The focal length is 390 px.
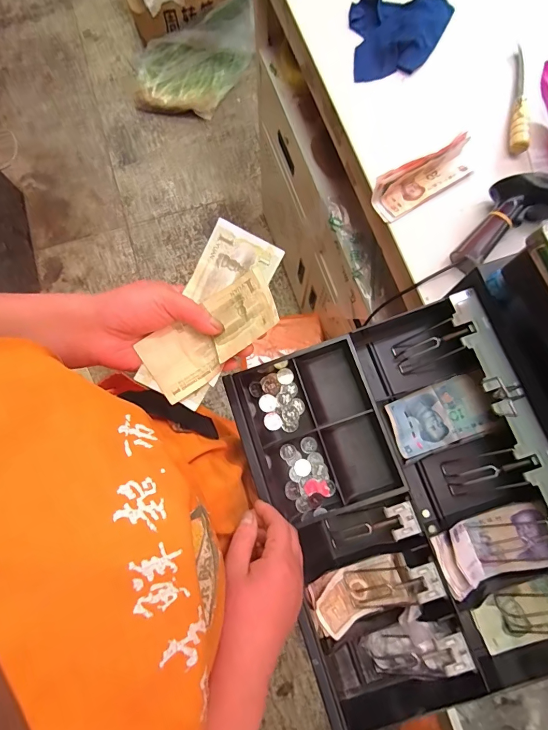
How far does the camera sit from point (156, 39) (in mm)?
1541

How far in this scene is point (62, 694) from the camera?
5.77 inches

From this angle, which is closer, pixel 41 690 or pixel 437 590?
pixel 41 690

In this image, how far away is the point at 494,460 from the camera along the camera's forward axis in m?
0.410

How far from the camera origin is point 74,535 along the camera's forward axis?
0.175 m

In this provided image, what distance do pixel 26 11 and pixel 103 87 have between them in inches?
22.33

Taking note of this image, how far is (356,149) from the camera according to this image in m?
0.581

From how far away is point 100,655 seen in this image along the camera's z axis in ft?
0.531

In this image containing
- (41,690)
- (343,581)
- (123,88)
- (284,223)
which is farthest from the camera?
(123,88)

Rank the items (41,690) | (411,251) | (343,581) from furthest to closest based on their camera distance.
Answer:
1. (411,251)
2. (343,581)
3. (41,690)

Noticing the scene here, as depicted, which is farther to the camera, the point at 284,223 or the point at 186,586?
the point at 284,223

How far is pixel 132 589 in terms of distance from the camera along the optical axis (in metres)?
0.179

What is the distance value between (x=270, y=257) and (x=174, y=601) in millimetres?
252

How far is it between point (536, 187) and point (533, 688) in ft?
2.249

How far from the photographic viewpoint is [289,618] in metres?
0.307

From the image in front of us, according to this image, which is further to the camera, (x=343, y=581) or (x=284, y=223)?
(x=284, y=223)

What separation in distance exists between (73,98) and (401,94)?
1.689 metres

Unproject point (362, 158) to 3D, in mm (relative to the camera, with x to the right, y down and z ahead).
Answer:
(131, -307, 573)

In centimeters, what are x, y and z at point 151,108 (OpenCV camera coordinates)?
(-52.4, -109.8, 164.9)

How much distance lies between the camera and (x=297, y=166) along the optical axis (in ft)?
3.082

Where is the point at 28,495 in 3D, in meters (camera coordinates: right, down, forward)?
(-0.108, 0.057, 0.169)

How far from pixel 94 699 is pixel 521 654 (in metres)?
0.442

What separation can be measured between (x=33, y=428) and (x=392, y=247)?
1.693 feet
